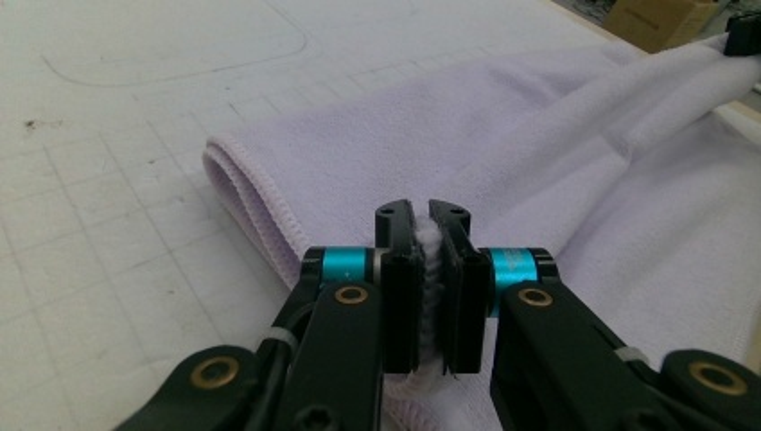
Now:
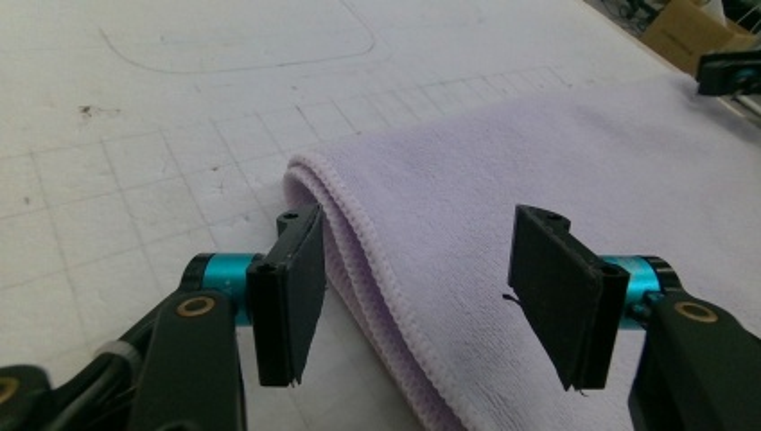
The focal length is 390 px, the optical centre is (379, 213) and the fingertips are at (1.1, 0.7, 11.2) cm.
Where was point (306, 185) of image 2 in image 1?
[216, 161]
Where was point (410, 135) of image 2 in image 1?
[322, 112]
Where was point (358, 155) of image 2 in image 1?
[266, 131]
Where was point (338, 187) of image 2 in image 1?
[243, 158]
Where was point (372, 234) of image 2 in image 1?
[275, 193]
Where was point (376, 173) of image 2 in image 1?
[284, 144]
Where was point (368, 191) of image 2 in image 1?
[275, 159]
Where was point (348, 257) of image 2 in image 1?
[255, 215]
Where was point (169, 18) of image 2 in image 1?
[108, 41]
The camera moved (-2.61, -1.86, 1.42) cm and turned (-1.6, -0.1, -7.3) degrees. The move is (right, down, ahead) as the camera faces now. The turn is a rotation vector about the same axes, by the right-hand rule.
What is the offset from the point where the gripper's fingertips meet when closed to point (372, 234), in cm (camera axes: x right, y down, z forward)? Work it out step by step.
In image 1: (275, 193)
Lens distortion: small
With the camera's turn undone = (275, 193) rotated by (1.6, 0.1, 7.3) degrees = (280, 169)
Disparity in x = 280 - 372 = -92 px
Pixels from centre = 280 - 379 = -99 px
Depth = (focal length * move right - pixels from centre * move ahead) / disparity = (390 * (-2.61) - (-99) * 1.42) / (-92) = (-1017.9 - (-140.58)) / (-92) = -877.32 / (-92) = 9.5 cm
Right of the camera = (x - centre x) * depth / focal length = (372 - 379) * 9.5 / 390 = -0.2 cm
Down from the camera = (y - centre y) * depth / focal length = (234 - 213) * 9.5 / 390 = 0.5 cm
Offset = (right, down, depth) - fingertips = (-0.2, 0.5, 9.5) - (1.1, 0.7, 11.2) = (-1.3, -0.2, -1.7) cm
Would the fingertips close on that exact spot? yes
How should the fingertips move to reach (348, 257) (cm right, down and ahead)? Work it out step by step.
In image 1: (255, 215)
Lens distortion: small
With the camera's turn undone = (255, 215) rotated by (1.6, 0.1, 7.3) degrees = (257, 188)
Disparity in x = 257 - 348 = -91 px
Pixels from centre = 257 - 379 = -122 px
Depth = (focal length * move right - pixels from centre * move ahead) / disparity = (390 * (-2.61) - (-122) * 1.42) / (-91) = (-1017.9 - (-173.24)) / (-91) = -844.66 / (-91) = 9.3 cm
Right of the camera = (x - centre x) * depth / focal length = (348 - 379) * 9.3 / 390 = -0.7 cm
Down from the camera = (y - centre y) * depth / focal length = (257 - 213) * 9.3 / 390 = 1.0 cm
Offset = (right, down, depth) - fingertips = (-0.7, 1.0, 9.3) - (1.1, 0.7, 11.2) = (-1.8, 0.3, -1.9) cm
Would the fingertips close on that exact spot? yes
